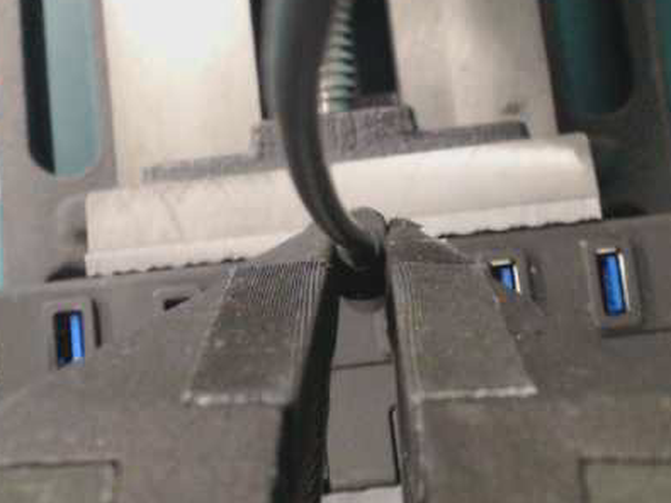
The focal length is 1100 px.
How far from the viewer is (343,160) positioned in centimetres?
22.0

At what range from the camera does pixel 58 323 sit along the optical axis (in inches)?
8.35

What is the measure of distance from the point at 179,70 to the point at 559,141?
87 millimetres

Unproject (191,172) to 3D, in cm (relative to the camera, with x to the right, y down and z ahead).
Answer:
(-2.9, -1.6, 22.2)

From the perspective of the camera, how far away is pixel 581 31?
0.28m

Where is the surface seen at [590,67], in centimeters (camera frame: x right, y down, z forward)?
(6.4, -4.6, 27.5)

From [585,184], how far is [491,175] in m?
0.02

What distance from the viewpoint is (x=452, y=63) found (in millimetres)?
245

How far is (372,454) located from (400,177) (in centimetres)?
5.4

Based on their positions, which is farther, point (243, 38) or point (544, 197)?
point (243, 38)

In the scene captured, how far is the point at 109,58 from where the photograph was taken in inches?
9.74

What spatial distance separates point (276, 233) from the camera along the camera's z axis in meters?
0.21

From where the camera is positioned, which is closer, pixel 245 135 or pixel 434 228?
pixel 434 228

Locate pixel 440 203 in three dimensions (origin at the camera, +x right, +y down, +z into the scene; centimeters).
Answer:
(2.1, -0.9, 21.5)

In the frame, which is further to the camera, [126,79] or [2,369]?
[126,79]

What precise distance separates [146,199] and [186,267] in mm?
15

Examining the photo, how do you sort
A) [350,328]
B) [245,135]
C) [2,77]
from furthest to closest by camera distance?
1. [2,77]
2. [245,135]
3. [350,328]

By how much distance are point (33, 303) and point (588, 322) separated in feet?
0.35

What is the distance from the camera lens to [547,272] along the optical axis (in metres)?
0.21

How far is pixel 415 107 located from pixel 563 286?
0.187 ft

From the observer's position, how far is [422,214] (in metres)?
0.21

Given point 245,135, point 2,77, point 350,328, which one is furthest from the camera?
point 2,77

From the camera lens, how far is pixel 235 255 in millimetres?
215
